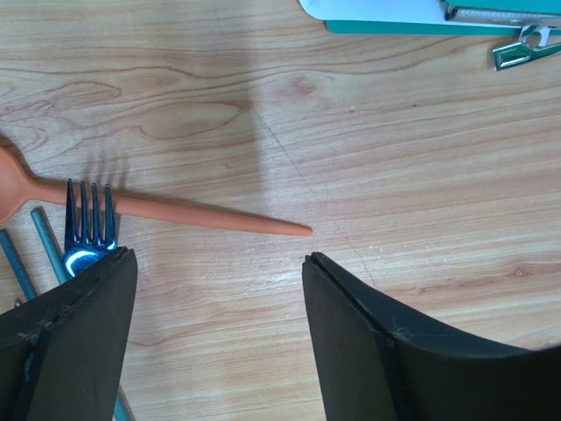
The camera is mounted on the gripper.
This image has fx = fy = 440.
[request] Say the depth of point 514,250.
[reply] Roughly 25.2 cm.
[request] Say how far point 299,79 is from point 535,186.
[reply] Roughly 13.7 cm.
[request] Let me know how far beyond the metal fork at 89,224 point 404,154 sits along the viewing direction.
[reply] Roughly 3.2 cm.
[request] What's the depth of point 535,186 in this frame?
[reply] Roughly 24.1 cm.
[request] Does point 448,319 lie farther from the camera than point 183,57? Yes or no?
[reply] Yes.
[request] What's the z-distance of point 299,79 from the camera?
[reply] Roughly 19.4 cm.
